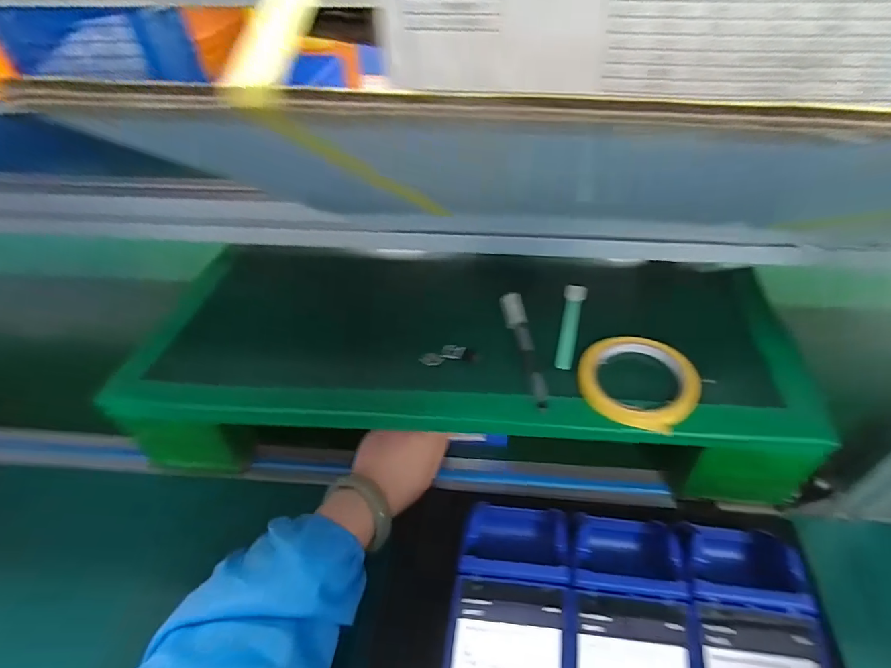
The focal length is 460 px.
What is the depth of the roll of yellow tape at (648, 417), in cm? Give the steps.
Edges: (577, 385), (702, 385)
True size parallel to the image plane ~ 10.4 cm
Size in the image = 702 - 577 = 125 px
Distance from the camera = focal length * true size / size in the image = 460 * 10.4 / 125 = 38.3 cm
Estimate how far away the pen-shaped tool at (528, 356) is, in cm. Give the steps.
Edges: (507, 292), (543, 408)
True size parallel to the image plane ~ 11.1 cm
Size in the image = sqrt((543 - 507)**2 + (408 - 292)**2) = 121 px
Distance from the camera = focal length * true size / size in the image = 460 * 11.1 / 121 = 42.2 cm
